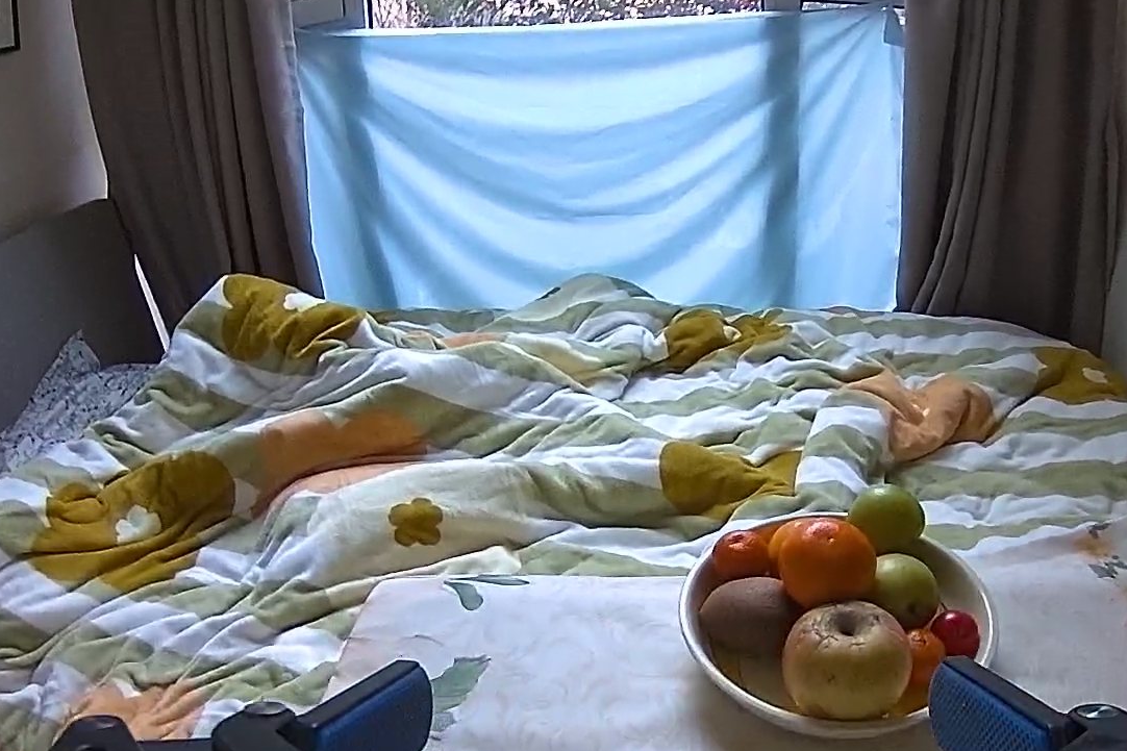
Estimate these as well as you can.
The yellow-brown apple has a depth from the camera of 386 mm.
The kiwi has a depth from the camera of 456 mm.
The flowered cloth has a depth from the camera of 452 mm.
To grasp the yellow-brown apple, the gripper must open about 70 mm.
